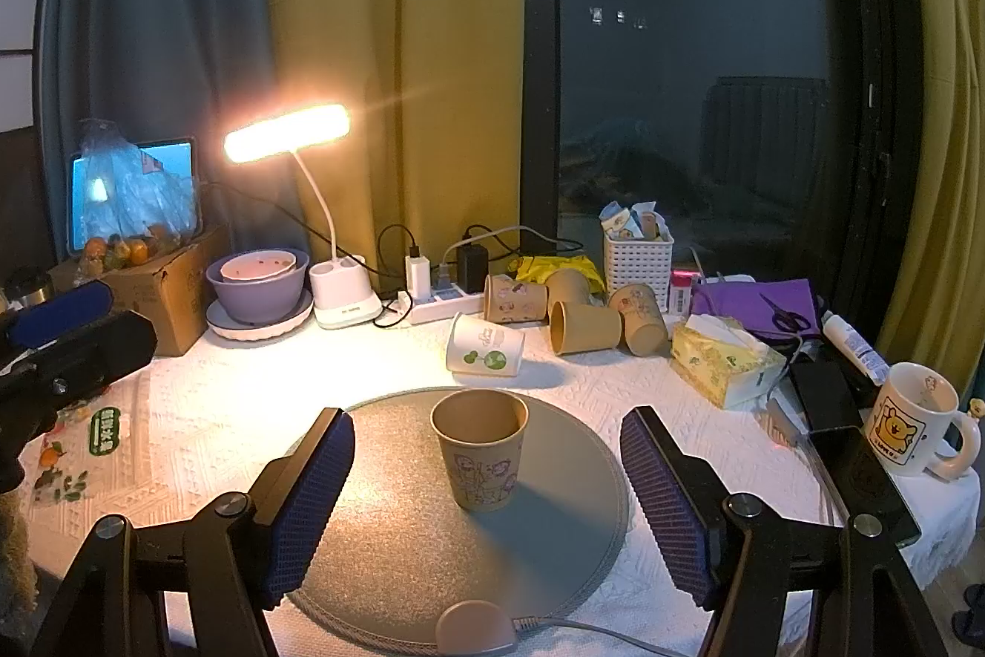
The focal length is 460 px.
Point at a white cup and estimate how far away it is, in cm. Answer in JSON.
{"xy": [486, 345], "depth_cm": 51.8}
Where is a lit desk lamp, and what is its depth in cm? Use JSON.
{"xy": [286, 132], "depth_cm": 48.5}
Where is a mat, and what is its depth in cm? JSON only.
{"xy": [568, 518], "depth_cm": 33.4}
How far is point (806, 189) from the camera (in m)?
0.943
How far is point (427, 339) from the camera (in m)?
0.635
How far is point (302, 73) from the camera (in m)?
0.558
